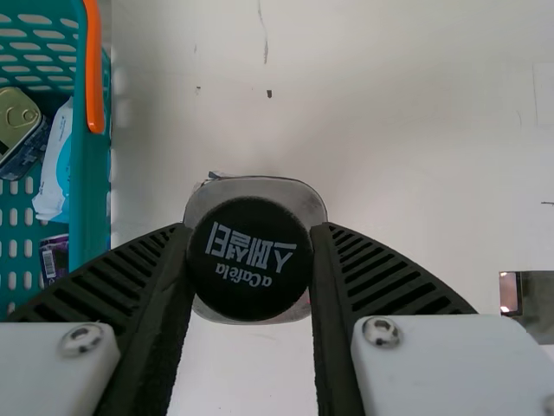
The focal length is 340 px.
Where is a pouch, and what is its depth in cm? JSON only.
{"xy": [57, 165], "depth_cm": 36.1}
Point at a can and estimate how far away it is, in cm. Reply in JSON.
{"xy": [18, 122], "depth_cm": 35.9}
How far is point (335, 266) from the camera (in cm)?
9.8
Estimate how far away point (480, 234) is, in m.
0.279
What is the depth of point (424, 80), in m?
0.288
